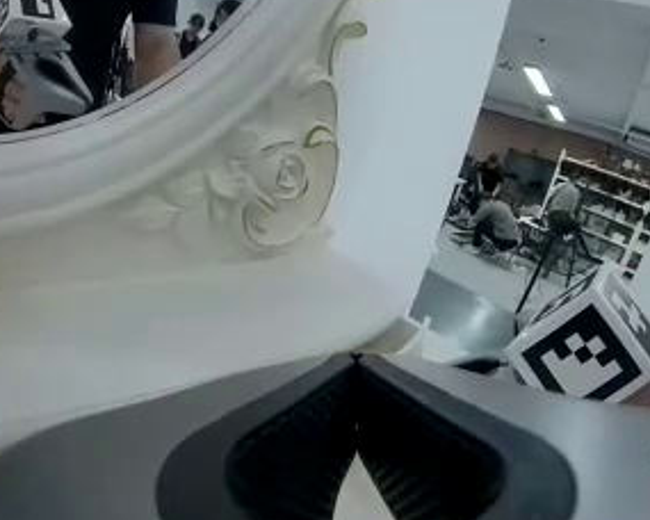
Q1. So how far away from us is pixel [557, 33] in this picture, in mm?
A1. Judging by eye, pixel [557, 33] is 2296 millimeters from the camera.

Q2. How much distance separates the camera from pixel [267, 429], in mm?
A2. In this image, the depth of pixel [267, 429] is roughly 72 millimeters.

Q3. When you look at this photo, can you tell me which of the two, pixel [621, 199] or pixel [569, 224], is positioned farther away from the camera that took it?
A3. Between pixel [569, 224] and pixel [621, 199], the one that lies farther from the camera is pixel [621, 199].

